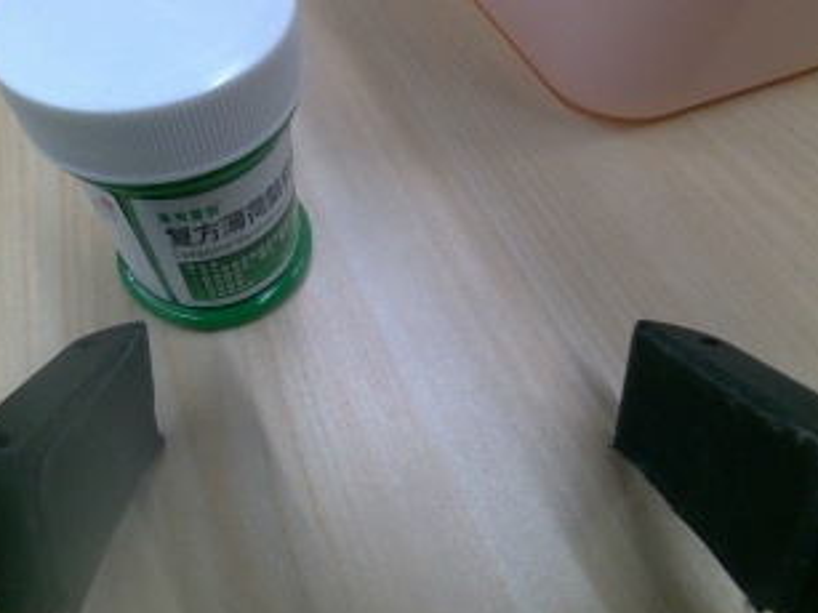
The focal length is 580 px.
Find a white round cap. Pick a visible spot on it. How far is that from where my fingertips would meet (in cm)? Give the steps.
Where the fingertips would meet: pixel (380, 353), depth: about 11.2 cm
White round cap: pixel (150, 86), depth: about 6.5 cm
Ahead = object depth - fingertip depth = 6.5 - 11.2 = -4.7 cm
Right of the fingertips: about -3.0 cm
Down from the fingertips: about -3.3 cm
Total distance = sqrt(ahead^2 + right^2 + down^2) = sqrt((-4.7)^2 + (-3.0)^2 + (-3.3)^2) = 6.5 cm
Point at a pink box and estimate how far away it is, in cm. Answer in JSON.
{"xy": [635, 59], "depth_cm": 12.1}
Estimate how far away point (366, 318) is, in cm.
11.4
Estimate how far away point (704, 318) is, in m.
0.11
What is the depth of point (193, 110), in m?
0.07
